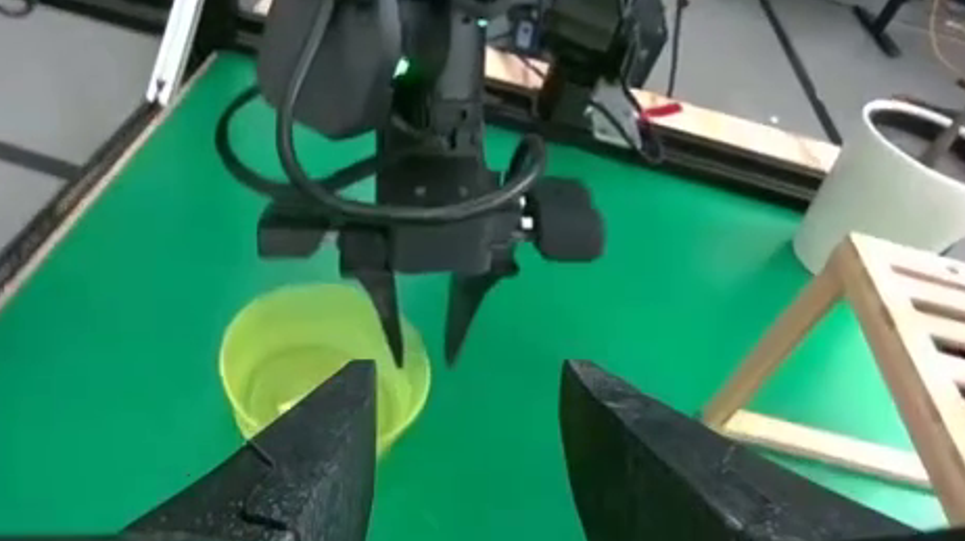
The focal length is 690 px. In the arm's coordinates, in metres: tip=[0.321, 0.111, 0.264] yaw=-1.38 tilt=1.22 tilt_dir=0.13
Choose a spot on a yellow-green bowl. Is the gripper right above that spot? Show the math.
Yellow-green bowl: at (306, 328)
Where the gripper would land: below the picture
Offset right in the picture ~ -0.048 m
Offset up in the picture ~ 0.246 m
Picture right, in the arm's axes = (cos(yaw), sin(yaw)) = (cos(-1.38), sin(-1.38)) = (0.190, -0.982)
Picture up, in the arm's axes = (-sin(yaw), cos(yaw)) = (0.982, 0.190)
Move = offset right * picture right + offset up * picture up = -0.048 * (0.190, -0.982) + 0.246 * (0.982, 0.190) = (0.232, 0.094) m
Target = tip + move = (0.321, 0.111) + (0.232, 0.094) = (0.553, 0.205) m
Distance to move = sqrt(0.232**2 + 0.094**2) = 0.250 m
Lined up (within 0.02 m)? 0.250 >= 0.02, so no
